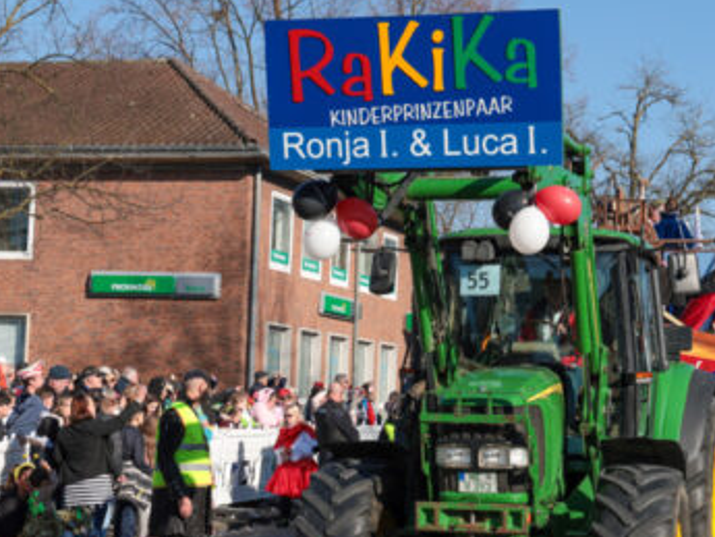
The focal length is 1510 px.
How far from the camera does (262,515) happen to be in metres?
20.4

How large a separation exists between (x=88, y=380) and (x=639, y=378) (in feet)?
27.4

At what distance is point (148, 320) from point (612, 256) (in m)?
24.0

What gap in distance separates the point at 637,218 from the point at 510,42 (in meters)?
3.51

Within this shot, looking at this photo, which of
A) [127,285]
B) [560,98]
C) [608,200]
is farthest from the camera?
[127,285]

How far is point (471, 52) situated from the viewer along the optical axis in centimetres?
930

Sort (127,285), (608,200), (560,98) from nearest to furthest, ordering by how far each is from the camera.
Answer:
(560,98), (608,200), (127,285)

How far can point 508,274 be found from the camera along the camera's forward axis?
1024cm

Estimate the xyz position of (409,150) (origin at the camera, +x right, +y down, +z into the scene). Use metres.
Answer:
(0.32, -0.73, 9.32)

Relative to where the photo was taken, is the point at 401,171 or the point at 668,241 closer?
the point at 401,171

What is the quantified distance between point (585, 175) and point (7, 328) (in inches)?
1038

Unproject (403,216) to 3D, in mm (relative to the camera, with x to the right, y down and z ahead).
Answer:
(307, -349, 10169)

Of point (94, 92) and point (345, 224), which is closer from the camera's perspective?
point (345, 224)

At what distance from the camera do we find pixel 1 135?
33301 millimetres

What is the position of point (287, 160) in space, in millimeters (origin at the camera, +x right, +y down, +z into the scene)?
(-449, -688, 9649)

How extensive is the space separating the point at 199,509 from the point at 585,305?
324cm

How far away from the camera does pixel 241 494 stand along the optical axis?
69.3ft

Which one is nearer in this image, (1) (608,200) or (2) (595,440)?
(2) (595,440)

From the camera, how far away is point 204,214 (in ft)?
110

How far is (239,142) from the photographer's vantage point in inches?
1314

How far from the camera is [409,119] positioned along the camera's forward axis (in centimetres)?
934

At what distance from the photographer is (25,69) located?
1087 inches

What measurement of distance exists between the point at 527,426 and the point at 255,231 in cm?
2426
